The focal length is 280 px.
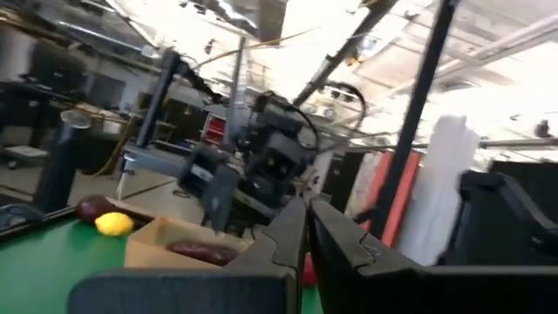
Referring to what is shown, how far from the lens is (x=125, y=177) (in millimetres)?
1114

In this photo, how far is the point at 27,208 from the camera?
0.543 m

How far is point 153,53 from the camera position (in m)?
4.626

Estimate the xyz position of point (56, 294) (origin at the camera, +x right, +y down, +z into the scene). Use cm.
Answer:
(-31.5, 18.8, 39.1)

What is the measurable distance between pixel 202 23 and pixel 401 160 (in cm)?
438.5

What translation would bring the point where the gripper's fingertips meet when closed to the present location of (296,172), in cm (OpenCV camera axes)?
(0.9, -0.3, 24.2)

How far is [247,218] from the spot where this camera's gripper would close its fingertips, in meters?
0.265

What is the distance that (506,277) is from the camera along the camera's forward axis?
3.5 centimetres

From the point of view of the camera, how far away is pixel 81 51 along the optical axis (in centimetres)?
446.9

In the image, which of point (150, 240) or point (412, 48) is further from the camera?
point (412, 48)

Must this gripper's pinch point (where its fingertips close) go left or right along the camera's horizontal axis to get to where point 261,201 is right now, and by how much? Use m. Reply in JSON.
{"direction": "left", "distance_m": 0.035}

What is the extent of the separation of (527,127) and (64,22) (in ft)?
22.681

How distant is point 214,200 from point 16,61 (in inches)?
221.75

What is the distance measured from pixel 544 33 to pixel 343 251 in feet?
12.360

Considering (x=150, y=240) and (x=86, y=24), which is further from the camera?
(x=86, y=24)

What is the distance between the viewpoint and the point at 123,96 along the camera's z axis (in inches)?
183.90

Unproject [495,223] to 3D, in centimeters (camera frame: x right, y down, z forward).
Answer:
(62.9, 18.8, 82.0)

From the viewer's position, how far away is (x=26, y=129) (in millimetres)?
3586

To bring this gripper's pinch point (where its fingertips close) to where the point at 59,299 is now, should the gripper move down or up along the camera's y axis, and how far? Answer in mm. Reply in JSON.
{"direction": "down", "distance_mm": 173}

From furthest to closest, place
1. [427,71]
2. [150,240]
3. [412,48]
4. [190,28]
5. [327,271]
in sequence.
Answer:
[190,28] > [412,48] > [427,71] > [150,240] > [327,271]

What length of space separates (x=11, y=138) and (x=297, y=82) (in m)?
3.654

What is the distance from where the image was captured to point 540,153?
11.969 feet

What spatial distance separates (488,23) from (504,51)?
1.238 feet

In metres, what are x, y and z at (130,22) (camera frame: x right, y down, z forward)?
(-2.400, -2.183, 4.441)

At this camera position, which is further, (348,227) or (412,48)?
(412,48)

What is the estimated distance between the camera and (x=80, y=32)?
4438 mm

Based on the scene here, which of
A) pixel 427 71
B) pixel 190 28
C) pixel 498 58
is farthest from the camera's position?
pixel 190 28
